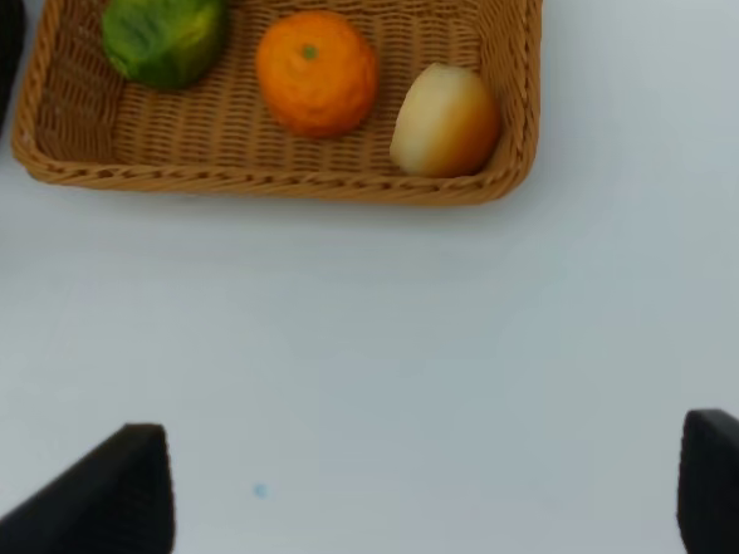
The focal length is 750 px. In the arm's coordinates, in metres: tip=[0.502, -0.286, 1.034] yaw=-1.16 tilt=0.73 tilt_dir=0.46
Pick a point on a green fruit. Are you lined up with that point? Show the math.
Green fruit: at (166, 27)
Where the gripper would land if lowered vertically: (430, 507)
Offset right in the picture ≈ -0.149 m
Offset up in the picture ≈ 0.271 m
Picture right, in the arm's axes = (cos(yaw), sin(yaw)) = (cos(-1.16), sin(-1.16)) = (0.399, -0.917)
Picture up, in the arm's axes = (-sin(yaw), cos(yaw)) = (0.917, 0.399)
Move = offset right × picture right + offset up × picture up = -0.149 × (0.399, -0.917) + 0.271 × (0.917, 0.399) = (0.189, 0.245) m
Target = tip + move = (0.502, -0.286) + (0.189, 0.245) = (0.691, -0.041) m
Distance to move = √(0.189² + 0.245²) = 0.309 m
Lined up (within 0.02 m)? 0.309 ≥ 0.02, so no
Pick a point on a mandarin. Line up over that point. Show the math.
Mandarin: at (317, 73)
Where the gripper would land if lowered vertically: (430, 507)
Offset right in the picture ≈ -0.059 m
Offset up in the picture ≈ 0.237 m
Picture right, in the arm's axes = (cos(yaw), sin(yaw)) = (cos(-1.16), sin(-1.16)) = (0.399, -0.917)
Picture up, in the arm's axes = (-sin(yaw), cos(yaw)) = (0.917, 0.399)
Move = offset right × picture right + offset up × picture up = -0.059 × (0.399, -0.917) + 0.237 × (0.917, 0.399) = (0.194, 0.149) m
Target = tip + move = (0.502, -0.286) + (0.194, 0.149) = (0.696, -0.137) m
Distance to move = √(0.194² + 0.149²) = 0.245 m
Lined up before the move (within 0.02 m)? 0.245 ≥ 0.02, so no
